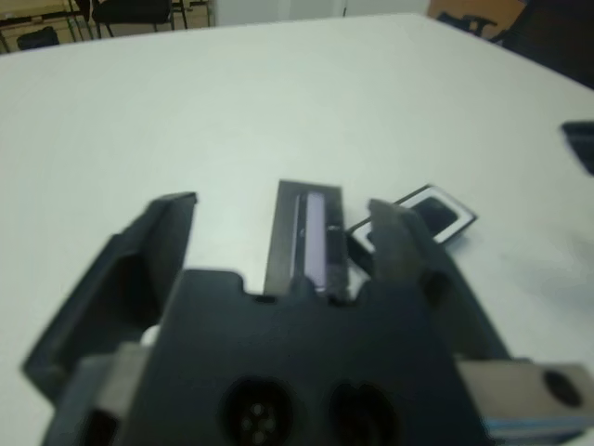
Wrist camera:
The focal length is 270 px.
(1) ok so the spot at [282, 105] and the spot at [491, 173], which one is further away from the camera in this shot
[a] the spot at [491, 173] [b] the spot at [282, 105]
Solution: b
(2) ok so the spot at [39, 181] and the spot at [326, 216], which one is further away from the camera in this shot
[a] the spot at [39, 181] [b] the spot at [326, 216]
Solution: a
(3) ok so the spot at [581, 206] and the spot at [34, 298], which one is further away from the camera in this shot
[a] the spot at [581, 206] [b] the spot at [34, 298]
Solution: a
